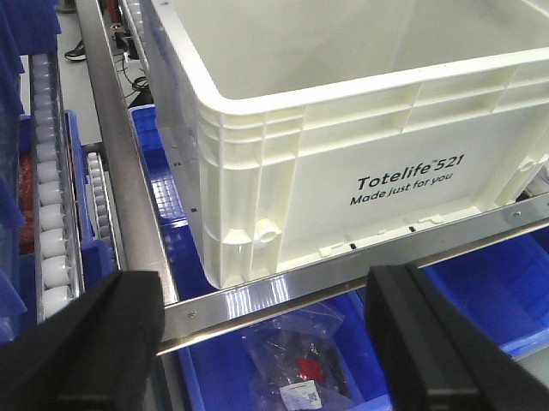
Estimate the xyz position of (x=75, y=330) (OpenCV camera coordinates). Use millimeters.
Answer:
(-35, 27, 81)

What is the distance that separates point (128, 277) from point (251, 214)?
232 millimetres

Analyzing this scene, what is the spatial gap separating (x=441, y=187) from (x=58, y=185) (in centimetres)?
42.3

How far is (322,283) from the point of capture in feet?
1.382

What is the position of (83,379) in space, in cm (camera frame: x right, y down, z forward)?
(-3.0, 3.2, 7.2)

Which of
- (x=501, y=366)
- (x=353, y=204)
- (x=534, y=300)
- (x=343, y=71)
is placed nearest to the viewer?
(x=501, y=366)

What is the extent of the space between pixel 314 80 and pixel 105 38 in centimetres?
32.4

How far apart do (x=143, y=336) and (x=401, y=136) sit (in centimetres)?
28.5

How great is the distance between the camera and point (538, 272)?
1.042m

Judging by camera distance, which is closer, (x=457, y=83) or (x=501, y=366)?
(x=501, y=366)

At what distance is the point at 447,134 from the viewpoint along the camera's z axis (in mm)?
355

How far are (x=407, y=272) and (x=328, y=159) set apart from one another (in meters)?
0.222

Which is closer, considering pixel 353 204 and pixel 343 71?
pixel 353 204

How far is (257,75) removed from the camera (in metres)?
0.548

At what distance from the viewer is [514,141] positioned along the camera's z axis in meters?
0.402

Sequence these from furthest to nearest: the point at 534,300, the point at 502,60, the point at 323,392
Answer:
the point at 534,300 > the point at 323,392 > the point at 502,60

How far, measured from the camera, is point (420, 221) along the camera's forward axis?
1.530 ft

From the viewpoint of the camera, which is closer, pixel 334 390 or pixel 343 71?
pixel 343 71

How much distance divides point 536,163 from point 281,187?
0.264 meters

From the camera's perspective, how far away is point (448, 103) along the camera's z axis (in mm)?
322

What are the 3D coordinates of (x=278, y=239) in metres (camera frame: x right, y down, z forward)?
(0.013, 0.045, 0.367)

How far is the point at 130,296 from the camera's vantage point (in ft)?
0.320

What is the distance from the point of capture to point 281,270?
0.419 metres
